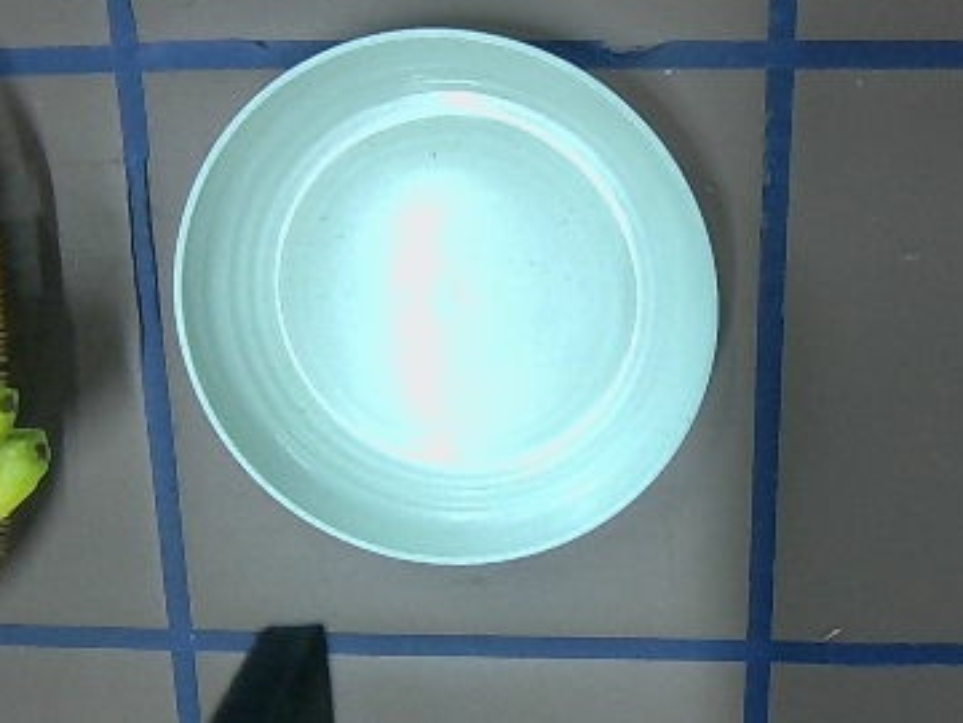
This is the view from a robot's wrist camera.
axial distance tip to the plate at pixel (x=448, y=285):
12 inches
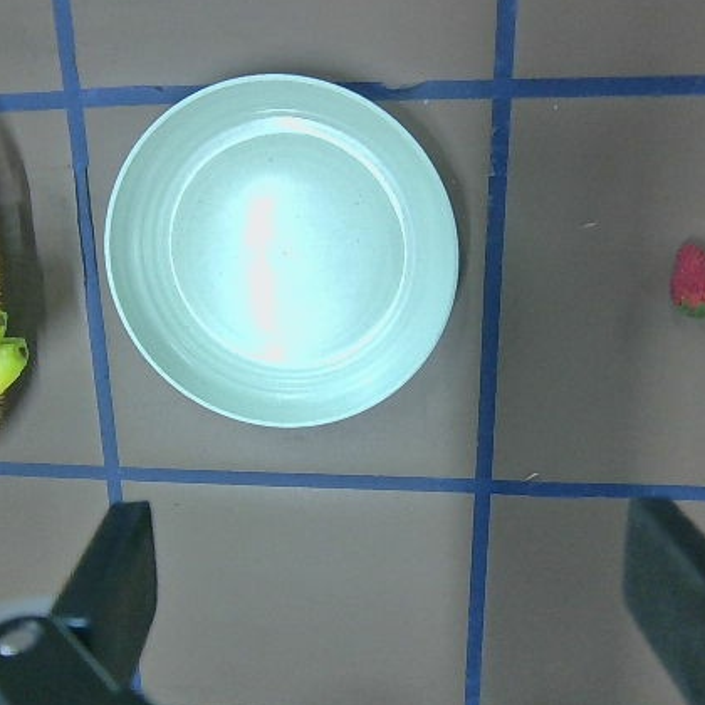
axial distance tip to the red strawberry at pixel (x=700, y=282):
10 inches
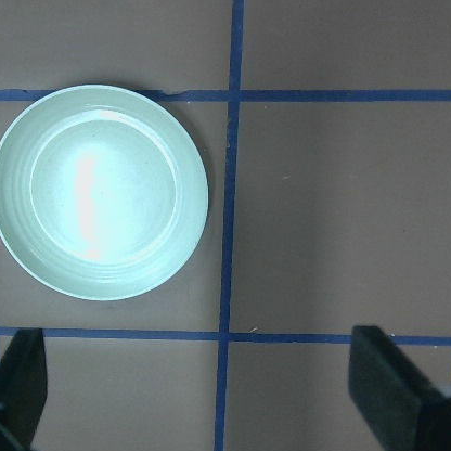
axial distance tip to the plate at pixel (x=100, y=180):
12 inches
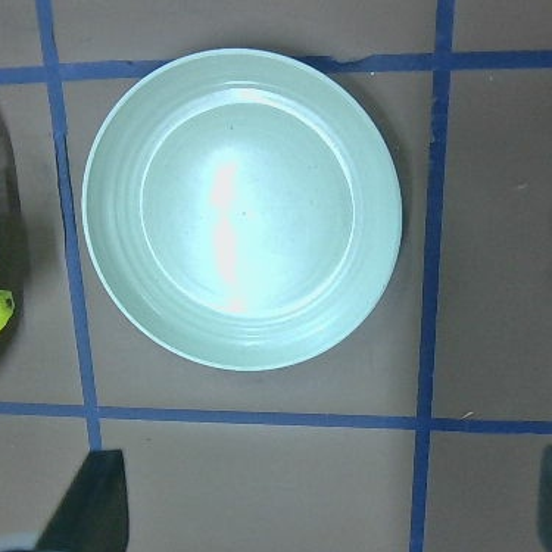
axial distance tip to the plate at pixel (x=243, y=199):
11 inches
